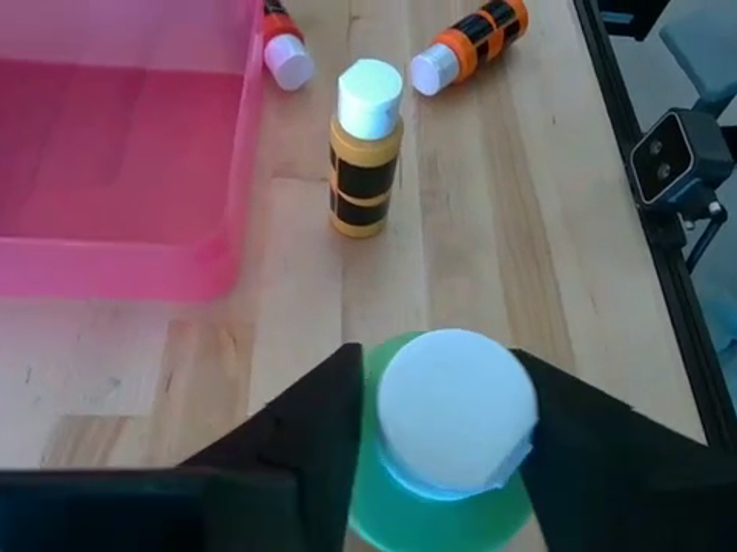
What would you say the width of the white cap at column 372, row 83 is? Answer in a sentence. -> The breadth of the white cap at column 372, row 83 is about 2.6 cm.
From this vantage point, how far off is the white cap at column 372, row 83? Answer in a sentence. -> The depth of the white cap at column 372, row 83 is 20.4 cm.
